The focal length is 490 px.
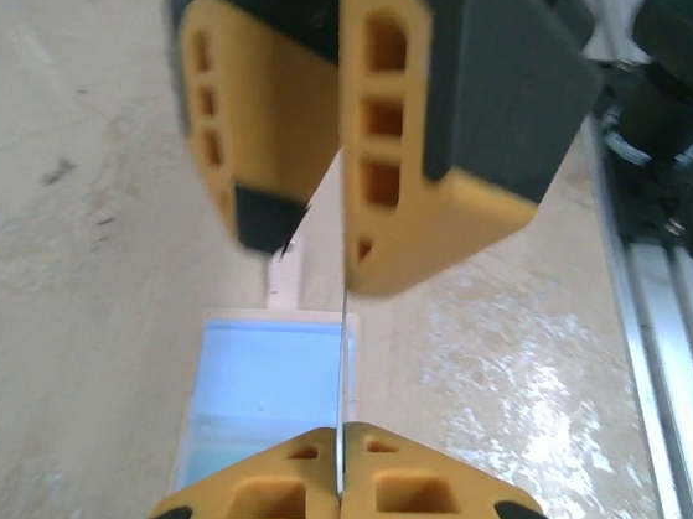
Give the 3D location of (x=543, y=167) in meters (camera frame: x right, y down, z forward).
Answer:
(0.038, -0.018, 0.095)

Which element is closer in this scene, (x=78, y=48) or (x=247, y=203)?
(x=247, y=203)

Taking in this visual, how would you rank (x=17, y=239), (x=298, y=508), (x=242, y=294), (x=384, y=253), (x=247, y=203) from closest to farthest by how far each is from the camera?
(x=298, y=508)
(x=384, y=253)
(x=247, y=203)
(x=242, y=294)
(x=17, y=239)

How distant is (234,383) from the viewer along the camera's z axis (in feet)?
0.970

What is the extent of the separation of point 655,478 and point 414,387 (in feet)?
0.466

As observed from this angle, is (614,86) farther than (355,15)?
Yes

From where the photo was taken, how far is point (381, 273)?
0.096 metres

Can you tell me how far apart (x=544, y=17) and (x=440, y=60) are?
0.022 metres

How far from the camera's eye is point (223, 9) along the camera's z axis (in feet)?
0.371

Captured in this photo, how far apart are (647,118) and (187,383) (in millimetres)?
372

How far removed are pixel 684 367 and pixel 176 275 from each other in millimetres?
342

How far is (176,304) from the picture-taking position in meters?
0.330

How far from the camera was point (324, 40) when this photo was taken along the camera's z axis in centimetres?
13.6

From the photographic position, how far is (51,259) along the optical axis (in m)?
0.348

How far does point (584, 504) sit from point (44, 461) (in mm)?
309

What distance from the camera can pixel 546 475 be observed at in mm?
272

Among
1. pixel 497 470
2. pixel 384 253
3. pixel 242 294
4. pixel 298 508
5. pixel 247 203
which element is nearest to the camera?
pixel 298 508

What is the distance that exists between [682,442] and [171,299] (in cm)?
33.1

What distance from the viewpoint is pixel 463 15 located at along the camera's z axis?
6.8 cm

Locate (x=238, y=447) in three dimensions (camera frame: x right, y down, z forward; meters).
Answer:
(-0.062, 0.109, 0.275)

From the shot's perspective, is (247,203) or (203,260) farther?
(203,260)

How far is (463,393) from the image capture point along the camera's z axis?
297 mm

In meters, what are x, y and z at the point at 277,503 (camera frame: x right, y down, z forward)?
(-0.010, 0.037, 0.072)
